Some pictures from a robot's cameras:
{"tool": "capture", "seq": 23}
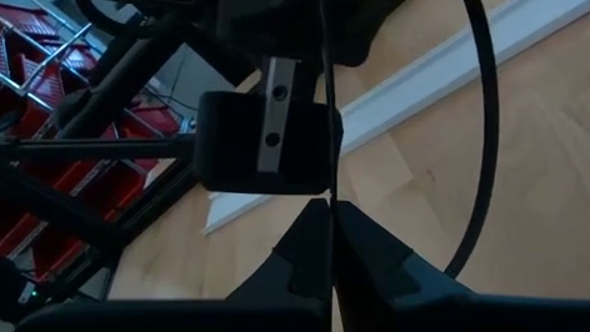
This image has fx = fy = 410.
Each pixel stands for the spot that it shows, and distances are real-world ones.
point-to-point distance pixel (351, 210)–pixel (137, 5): 11.8 cm.
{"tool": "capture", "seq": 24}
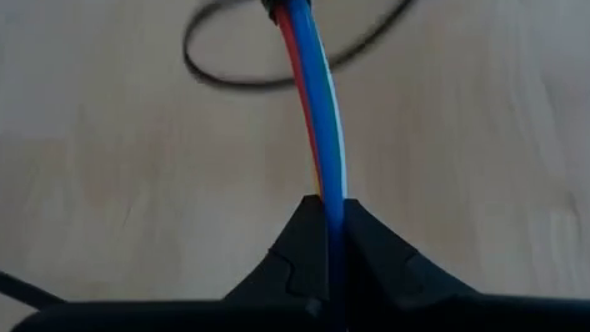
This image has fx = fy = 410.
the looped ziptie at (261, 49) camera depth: 20.6 cm.
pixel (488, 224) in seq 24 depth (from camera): 17.4 cm.
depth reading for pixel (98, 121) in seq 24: 18.6 cm.
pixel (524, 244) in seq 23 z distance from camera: 19.6 cm.
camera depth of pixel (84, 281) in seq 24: 15.7 cm.
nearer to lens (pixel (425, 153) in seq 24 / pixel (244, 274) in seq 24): Pixel (244, 274) in seq 24.
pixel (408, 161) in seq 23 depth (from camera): 28.3 cm.
